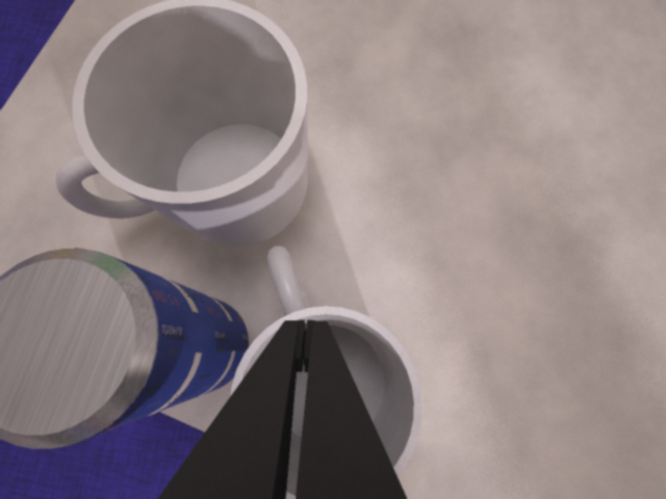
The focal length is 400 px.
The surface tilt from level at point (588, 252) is 0 deg.
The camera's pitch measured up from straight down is 13 deg.
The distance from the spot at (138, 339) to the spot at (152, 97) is 0.154 meters.
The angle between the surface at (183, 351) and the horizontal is 90 deg.
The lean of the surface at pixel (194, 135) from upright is 5 deg.
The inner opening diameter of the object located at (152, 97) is 0.089 meters.
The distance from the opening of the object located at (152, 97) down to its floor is 0.090 meters.
